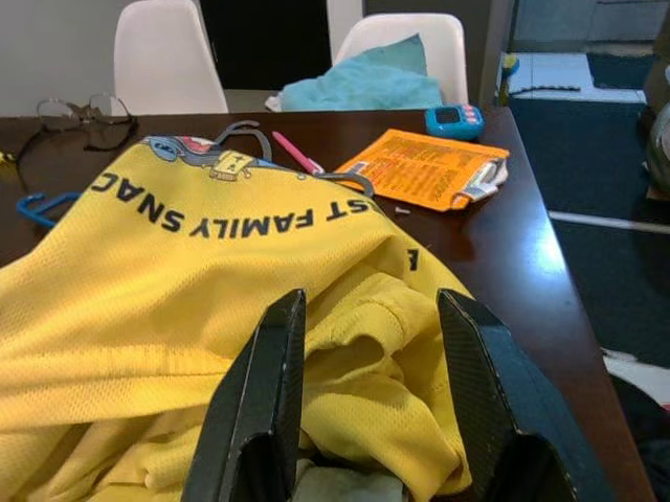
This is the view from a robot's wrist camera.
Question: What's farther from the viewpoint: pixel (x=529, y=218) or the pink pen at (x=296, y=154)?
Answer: pink pen at (x=296, y=154)

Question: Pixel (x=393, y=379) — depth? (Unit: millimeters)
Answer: 169

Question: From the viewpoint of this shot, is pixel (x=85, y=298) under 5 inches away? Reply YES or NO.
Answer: NO.

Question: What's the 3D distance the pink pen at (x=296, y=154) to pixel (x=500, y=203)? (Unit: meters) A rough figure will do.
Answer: 0.23

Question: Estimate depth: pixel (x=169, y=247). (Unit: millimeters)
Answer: 203

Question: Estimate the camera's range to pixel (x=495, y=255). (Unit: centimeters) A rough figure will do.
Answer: 32

